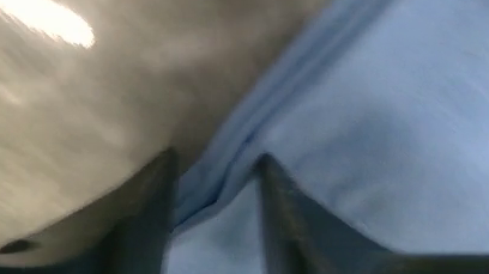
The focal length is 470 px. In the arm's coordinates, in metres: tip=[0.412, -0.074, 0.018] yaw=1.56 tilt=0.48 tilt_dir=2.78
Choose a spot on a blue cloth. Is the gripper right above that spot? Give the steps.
Blue cloth: at (442, 109)
Spot straight below the gripper: (215, 162)
Offset right in the image ~ 0.070 m
Offset up in the image ~ 0.018 m
Image right, in the arm's axes = (cos(yaw), sin(yaw)) = (cos(1.56), sin(1.56)) = (0.011, 1.000)
Image up, in the arm's axes = (-sin(yaw), cos(yaw)) = (-1.000, 0.011)
Move = offset right * image right + offset up * image up = 0.070 * (0.011, 1.000) + 0.018 * (-1.000, 0.011) = (-0.017, 0.070) m
Target = tip + move = (0.412, -0.074) + (-0.017, 0.070) = (0.395, -0.004) m
Length of the move = sqrt((-0.017)**2 + 0.070**2) = 0.072 m
Lined up (within 0.02 m)? 0.072 >= 0.02, so no
